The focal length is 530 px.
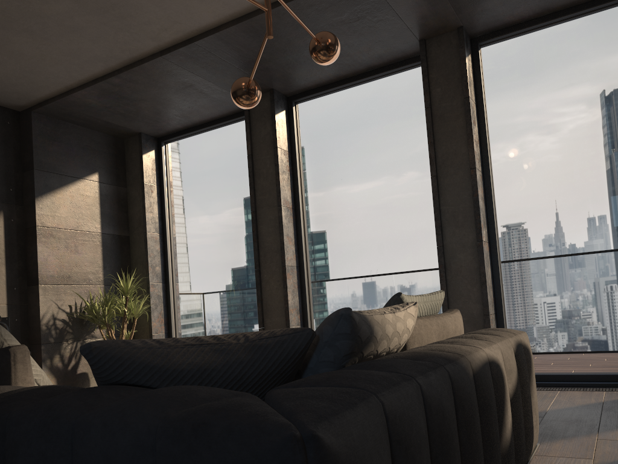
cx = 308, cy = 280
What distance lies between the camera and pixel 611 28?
13.6 ft

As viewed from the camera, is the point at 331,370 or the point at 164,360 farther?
the point at 331,370

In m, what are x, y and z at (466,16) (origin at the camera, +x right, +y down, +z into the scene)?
(1.27, -2.13, 4.29)

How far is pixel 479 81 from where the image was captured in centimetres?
461

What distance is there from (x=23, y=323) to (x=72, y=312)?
483 millimetres

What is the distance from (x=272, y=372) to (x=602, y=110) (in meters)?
4.07

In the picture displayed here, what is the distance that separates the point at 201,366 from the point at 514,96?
13.9 feet

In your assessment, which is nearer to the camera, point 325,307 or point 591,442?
point 591,442

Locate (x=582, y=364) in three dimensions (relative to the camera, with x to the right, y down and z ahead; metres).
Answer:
(2.16, 0.66, 4.21)

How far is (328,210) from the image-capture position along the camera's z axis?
5395mm

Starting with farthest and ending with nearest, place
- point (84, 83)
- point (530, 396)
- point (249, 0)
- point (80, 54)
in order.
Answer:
1. point (84, 83)
2. point (80, 54)
3. point (249, 0)
4. point (530, 396)

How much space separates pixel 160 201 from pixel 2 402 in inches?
224

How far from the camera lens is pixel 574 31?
14.0 ft

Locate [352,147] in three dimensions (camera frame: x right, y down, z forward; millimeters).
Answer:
(427, -1316, 5271)

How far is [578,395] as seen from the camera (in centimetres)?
379

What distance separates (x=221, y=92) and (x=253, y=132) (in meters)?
0.49

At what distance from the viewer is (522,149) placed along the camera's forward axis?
14.6ft

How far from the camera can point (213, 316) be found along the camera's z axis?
614 cm

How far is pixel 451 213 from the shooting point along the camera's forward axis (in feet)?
14.7

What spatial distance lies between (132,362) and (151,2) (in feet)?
11.8

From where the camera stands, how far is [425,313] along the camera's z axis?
219 centimetres

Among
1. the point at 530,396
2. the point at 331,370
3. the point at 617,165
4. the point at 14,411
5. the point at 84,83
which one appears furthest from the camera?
the point at 84,83
